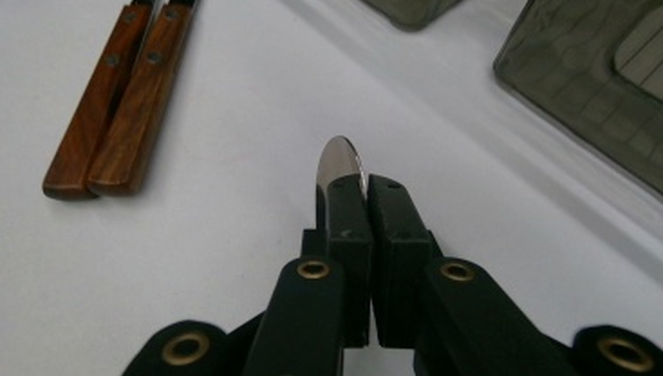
What depth would a depth sensor at the camera report for point (x=649, y=320)? (in metres) Just the number.
0.127
Estimate the distance that separates point (x=109, y=304) and point (x=42, y=6). (in metres) Just the number.
0.160
Need depth of point (x=42, y=6) from the camera. (in metres) Just the number.
0.187
need distance point (x=654, y=217) to point (x=649, y=320)
(in metres) Just the number.
0.039
please estimate depth for point (x=172, y=203)
(in metres) Just the number.
0.141
camera to point (x=109, y=304) distance pls
(in metres) Just the number.
0.124
Depth to point (x=654, y=217), please. (in metres) Just the number.
0.144
